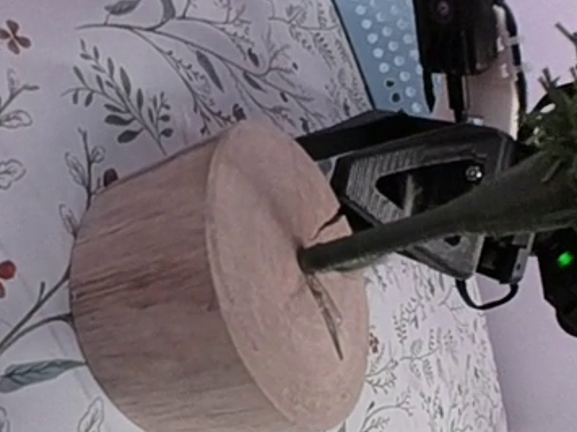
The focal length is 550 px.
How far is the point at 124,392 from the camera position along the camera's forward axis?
0.459 ft

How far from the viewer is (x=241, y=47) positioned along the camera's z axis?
0.289 metres

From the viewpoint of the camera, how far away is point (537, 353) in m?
0.742

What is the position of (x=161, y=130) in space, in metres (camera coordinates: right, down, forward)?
(-0.048, -0.033, 0.205)

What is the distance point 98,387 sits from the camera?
142 mm

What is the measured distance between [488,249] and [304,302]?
12.3 centimetres

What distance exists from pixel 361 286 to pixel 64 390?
107 millimetres

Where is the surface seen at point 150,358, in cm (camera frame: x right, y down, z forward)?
(-3.4, 3.6, 13.2)

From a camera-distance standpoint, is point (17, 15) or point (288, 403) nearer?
point (288, 403)

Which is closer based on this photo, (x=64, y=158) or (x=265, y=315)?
(x=265, y=315)

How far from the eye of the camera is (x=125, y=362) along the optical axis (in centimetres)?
13.6

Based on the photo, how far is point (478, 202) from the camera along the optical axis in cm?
12.8

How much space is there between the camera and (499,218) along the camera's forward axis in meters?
0.123

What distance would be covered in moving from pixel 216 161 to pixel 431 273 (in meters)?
0.403

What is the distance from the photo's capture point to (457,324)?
21.69 inches

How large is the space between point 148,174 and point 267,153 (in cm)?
3.5

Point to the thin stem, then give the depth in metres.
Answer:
[438,223], 0.137 metres

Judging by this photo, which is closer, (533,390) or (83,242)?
(83,242)
